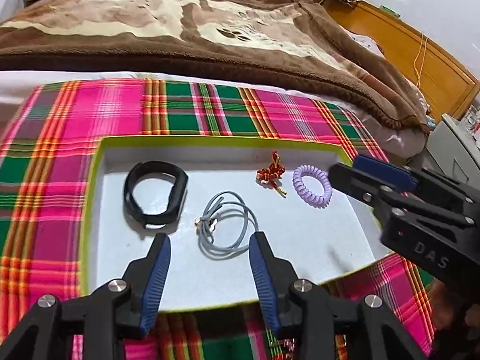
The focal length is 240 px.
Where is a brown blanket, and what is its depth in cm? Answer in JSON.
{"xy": [281, 41], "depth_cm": 90.1}
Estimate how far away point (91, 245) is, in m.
0.159
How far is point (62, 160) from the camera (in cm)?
22.0
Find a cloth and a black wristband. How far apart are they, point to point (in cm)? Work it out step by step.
Cloth: pixel (17, 251), depth ~ 15.0 cm
Black wristband: pixel (151, 167), depth ~ 22.1 cm
Difference across the image ~ 12.8 cm
Depth difference = 22.1 - 15.0 = 7.1 cm
Distance = sqrt(difference across the image**2 + depth difference**2) = sqrt(12.8**2 + 7.1**2) = 14.6 cm
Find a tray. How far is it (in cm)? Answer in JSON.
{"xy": [327, 244], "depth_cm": 21.7}
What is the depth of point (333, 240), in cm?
22.1
